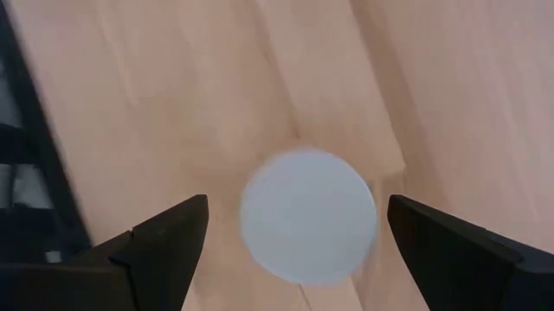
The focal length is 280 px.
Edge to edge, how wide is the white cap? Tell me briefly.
Close to 43mm.
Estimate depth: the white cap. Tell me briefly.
Depth: 89mm.
